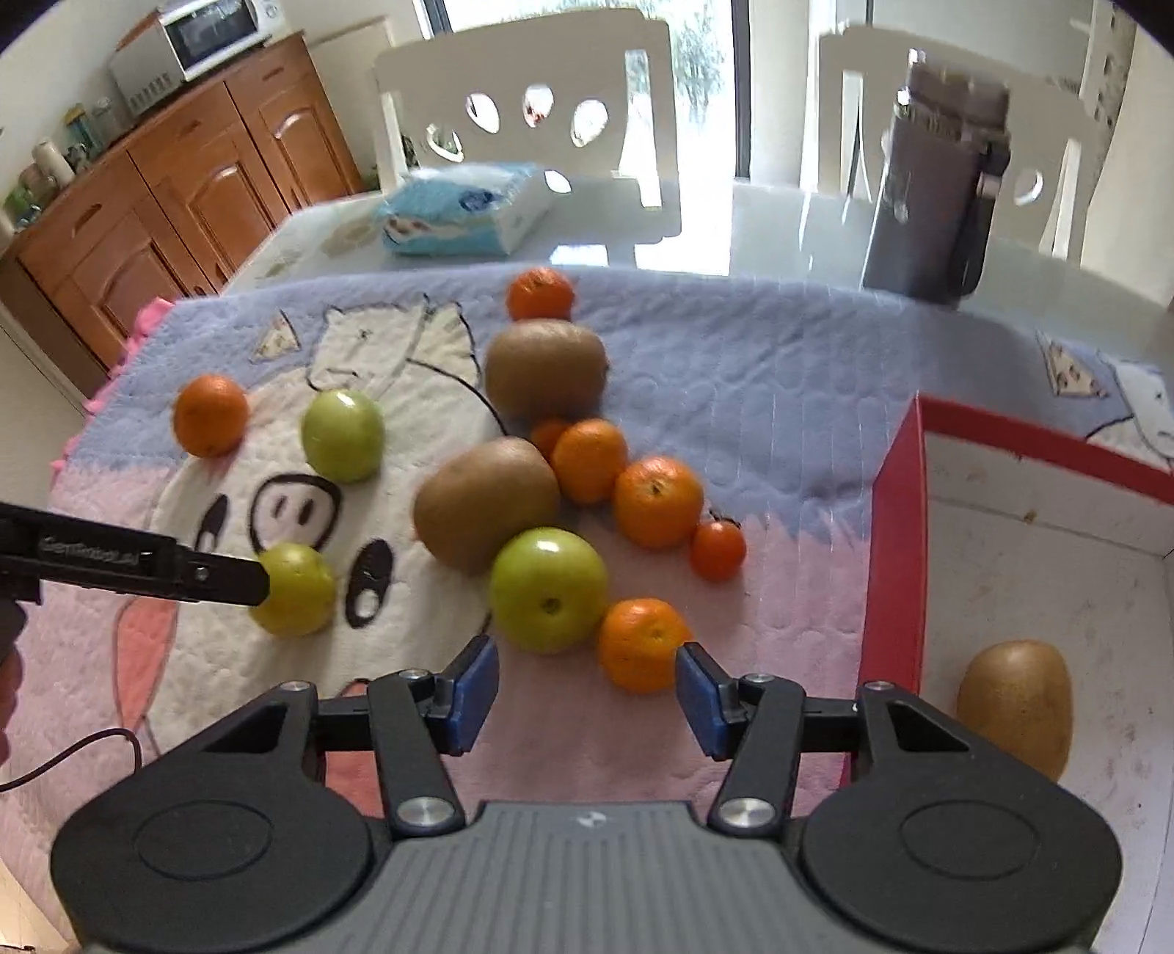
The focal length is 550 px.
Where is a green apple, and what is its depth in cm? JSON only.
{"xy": [548, 581], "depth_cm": 20.3}
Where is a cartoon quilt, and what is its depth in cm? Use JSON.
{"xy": [780, 389], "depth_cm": 27.9}
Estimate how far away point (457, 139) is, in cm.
52.2
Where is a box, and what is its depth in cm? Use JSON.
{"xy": [1009, 528], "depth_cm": 21.9}
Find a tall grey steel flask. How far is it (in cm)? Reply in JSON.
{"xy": [947, 164], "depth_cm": 21.5}
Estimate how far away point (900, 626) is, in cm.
16.4
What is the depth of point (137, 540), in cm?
12.6
